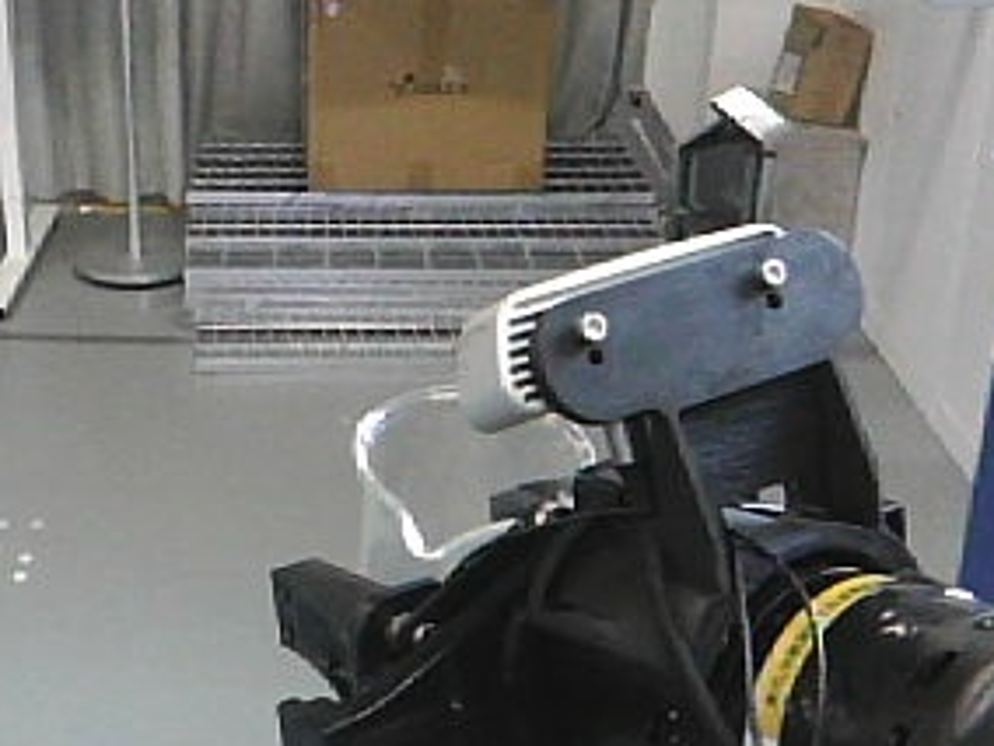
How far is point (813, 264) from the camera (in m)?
0.338
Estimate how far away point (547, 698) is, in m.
0.358
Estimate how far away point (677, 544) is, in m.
0.321
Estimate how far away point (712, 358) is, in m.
0.320
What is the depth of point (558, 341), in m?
0.307
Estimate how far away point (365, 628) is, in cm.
36.3
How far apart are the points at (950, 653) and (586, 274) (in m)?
0.092
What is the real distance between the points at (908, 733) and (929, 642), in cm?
1.8
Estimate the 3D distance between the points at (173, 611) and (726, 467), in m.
2.203
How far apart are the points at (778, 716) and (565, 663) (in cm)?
5.8
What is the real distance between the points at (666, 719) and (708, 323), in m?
0.076
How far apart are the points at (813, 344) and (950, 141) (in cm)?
278.8
